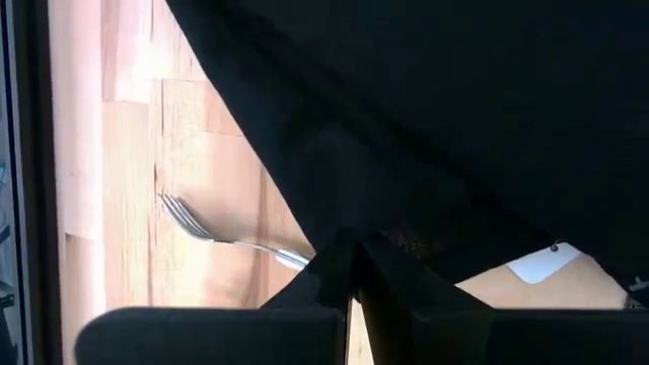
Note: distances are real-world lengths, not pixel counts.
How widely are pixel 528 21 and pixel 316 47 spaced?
8.8cm

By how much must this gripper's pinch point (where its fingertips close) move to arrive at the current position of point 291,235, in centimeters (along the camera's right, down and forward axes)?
(-2.9, 0.8, 6.9)

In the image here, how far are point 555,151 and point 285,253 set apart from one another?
0.13m

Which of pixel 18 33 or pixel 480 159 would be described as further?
pixel 18 33

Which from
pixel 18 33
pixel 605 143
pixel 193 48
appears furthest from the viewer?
pixel 18 33

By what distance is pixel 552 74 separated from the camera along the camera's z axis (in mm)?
122

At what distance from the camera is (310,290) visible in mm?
63

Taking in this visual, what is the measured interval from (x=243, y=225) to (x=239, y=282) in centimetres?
3.5

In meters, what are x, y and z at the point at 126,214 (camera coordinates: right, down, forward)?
(-0.138, 0.020, 0.224)

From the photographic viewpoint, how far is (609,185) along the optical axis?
0.12m

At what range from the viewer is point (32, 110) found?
23.0 centimetres

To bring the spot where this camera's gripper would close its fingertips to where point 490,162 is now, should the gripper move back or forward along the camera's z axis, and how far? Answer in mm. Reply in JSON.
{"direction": "forward", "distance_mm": 23}

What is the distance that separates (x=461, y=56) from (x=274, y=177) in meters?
0.10

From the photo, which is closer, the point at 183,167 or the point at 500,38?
the point at 500,38

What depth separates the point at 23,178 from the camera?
0.768 ft

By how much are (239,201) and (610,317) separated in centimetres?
17.4

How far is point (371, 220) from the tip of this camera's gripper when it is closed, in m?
0.04

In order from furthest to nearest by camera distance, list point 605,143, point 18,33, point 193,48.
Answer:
point 18,33
point 193,48
point 605,143

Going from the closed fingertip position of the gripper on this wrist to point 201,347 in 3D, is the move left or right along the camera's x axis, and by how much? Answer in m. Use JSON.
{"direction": "left", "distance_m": 0.024}

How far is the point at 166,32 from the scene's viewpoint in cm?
19.3

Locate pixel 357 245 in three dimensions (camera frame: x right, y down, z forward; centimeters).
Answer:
(0.8, 1.6, 9.0)

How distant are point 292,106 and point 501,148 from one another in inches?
3.75

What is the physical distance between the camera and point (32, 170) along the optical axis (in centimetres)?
23.8

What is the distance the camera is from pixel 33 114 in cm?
23.1

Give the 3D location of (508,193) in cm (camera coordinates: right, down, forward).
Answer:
(7.3, 0.3, 13.2)

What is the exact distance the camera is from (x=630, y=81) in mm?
114

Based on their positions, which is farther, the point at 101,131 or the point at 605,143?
the point at 101,131
